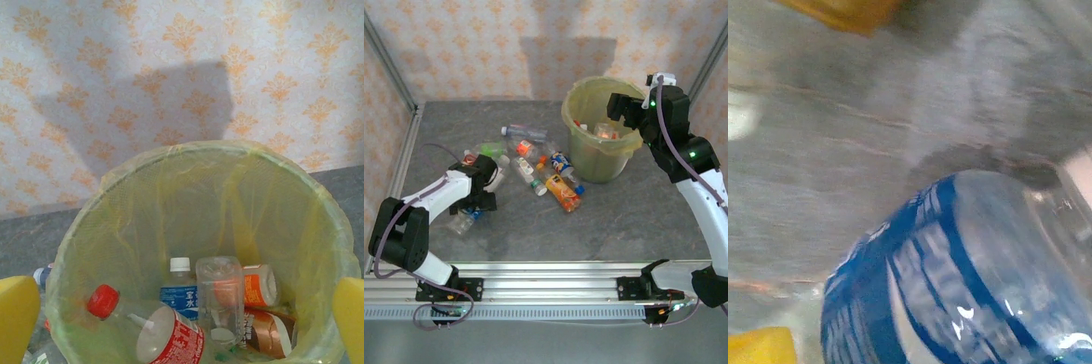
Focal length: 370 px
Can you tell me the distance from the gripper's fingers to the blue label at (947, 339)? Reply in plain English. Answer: Distance from the fingertips to the blue label at (947, 339): 20 mm.
